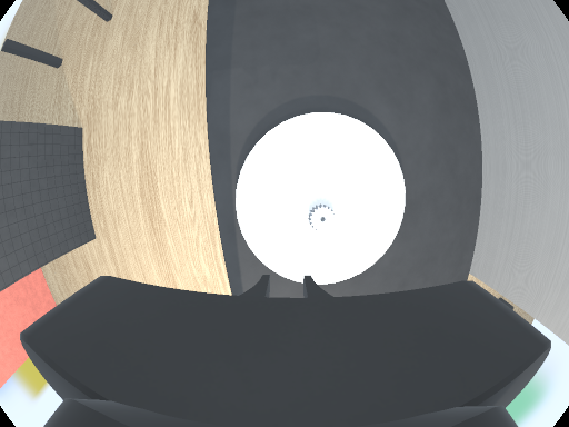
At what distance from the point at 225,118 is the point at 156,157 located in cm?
82.3

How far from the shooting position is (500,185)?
1.157 ft

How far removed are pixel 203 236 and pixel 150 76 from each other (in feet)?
2.957

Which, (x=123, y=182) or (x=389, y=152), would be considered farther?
(x=123, y=182)

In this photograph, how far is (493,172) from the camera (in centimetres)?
37.1

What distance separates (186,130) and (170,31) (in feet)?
2.075

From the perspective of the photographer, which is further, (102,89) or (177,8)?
(102,89)

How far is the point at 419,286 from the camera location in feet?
1.212

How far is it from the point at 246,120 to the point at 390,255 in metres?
0.332

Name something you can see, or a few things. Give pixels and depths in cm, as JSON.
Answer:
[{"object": "gear", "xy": [317, 218], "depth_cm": 30.8}, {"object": "plate", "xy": [311, 178], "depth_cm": 31.1}]

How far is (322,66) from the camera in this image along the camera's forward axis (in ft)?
0.908

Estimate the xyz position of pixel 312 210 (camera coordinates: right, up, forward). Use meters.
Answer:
(0.042, 0.004, 0.317)

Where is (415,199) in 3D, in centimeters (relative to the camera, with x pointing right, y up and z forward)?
(23.1, 2.5, 32.9)

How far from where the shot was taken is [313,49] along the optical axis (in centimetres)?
26.9

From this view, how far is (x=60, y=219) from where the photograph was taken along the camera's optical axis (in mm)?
682

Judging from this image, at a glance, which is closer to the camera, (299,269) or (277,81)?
(277,81)

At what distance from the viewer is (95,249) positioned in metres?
0.985

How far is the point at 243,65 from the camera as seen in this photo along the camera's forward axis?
0.272 meters
